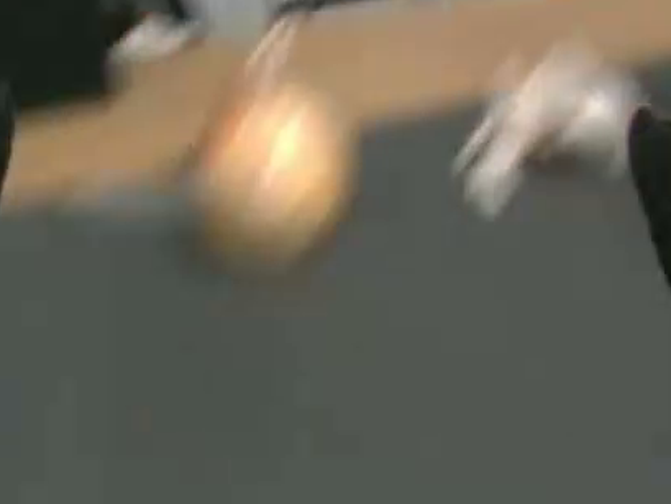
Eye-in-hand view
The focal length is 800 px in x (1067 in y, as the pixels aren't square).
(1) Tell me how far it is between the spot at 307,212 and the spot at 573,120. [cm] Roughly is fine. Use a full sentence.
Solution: A string stretched from the spot at 307,212 to the spot at 573,120 would measure 17 cm.
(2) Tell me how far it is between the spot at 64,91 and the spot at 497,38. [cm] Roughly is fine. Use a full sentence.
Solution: A string stretched from the spot at 64,91 to the spot at 497,38 would measure 36 cm.
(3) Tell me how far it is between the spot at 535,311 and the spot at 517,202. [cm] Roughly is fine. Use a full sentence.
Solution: A string stretched from the spot at 535,311 to the spot at 517,202 would measure 9 cm.
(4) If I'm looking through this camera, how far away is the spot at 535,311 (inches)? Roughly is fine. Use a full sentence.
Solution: The camera sees the spot at 535,311 at a depth of 15 in.
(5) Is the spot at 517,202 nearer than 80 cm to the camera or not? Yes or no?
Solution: Yes
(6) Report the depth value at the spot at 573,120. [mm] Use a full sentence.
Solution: The depth of the spot at 573,120 is 466 mm.
